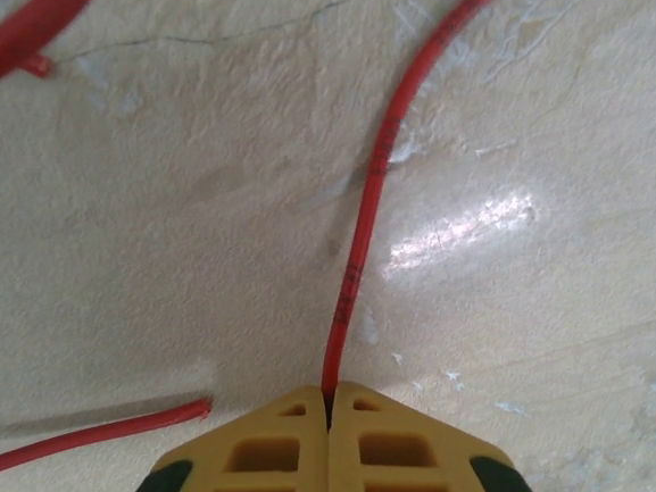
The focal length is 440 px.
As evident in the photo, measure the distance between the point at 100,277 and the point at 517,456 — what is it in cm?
10.8

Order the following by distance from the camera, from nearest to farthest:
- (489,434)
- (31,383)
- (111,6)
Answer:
1. (111,6)
2. (31,383)
3. (489,434)

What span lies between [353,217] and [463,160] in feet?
0.076

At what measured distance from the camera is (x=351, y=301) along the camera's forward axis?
89 millimetres

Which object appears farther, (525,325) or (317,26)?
(525,325)

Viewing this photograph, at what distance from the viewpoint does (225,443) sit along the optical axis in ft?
0.225

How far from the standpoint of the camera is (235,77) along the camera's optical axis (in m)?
0.072

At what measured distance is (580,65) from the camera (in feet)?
0.258

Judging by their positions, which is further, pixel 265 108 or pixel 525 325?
pixel 525 325

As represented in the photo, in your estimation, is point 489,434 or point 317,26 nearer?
point 317,26

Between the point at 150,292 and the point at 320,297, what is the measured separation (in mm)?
33

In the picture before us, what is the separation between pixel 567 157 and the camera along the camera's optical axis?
0.279ft

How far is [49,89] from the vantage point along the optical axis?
0.069m

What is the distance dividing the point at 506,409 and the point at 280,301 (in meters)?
0.063

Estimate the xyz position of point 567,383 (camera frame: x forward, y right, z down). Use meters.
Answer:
(0.107, 0.058, 0.033)

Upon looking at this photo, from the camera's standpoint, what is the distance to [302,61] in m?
0.073

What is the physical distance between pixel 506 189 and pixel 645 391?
2.79 inches

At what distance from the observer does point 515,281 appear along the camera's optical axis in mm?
94

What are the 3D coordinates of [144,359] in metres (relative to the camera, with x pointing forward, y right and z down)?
(0.090, -0.037, 0.023)

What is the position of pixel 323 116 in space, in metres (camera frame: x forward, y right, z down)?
(0.076, -0.001, -0.022)

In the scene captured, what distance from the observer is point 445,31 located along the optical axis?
73mm

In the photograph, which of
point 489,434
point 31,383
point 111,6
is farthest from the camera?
point 489,434

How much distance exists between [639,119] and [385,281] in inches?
2.25
